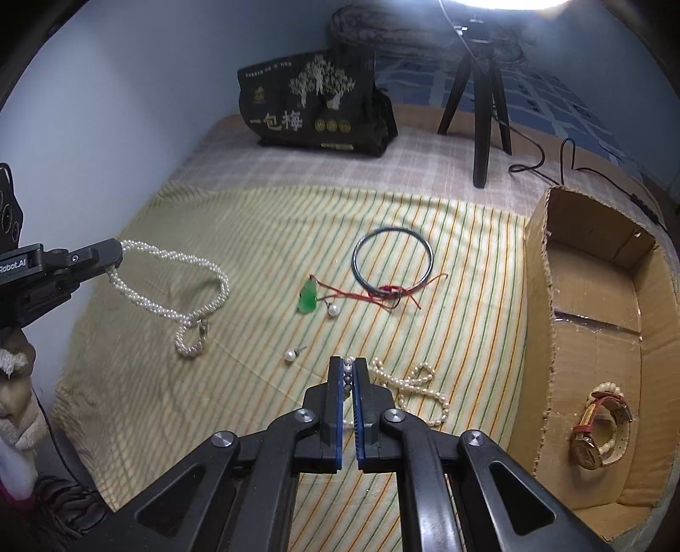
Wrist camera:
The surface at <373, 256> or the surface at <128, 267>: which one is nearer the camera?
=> the surface at <373, 256>
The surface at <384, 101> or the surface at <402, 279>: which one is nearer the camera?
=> the surface at <402, 279>
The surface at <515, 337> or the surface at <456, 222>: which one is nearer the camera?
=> the surface at <515, 337>
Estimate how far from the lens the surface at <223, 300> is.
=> ~9.3 in
